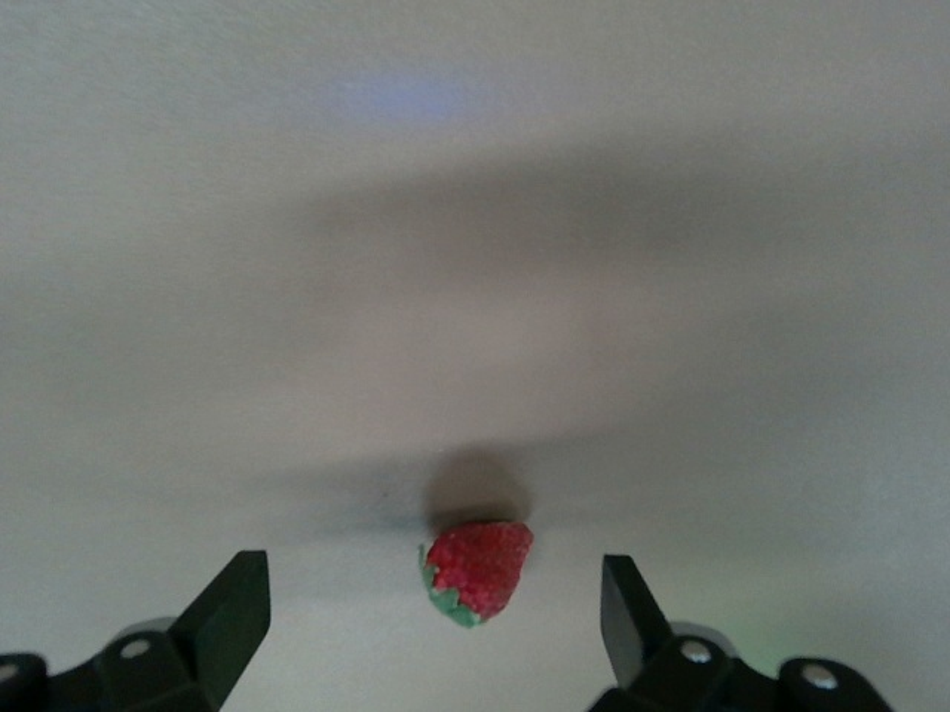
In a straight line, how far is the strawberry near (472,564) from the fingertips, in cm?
1.2
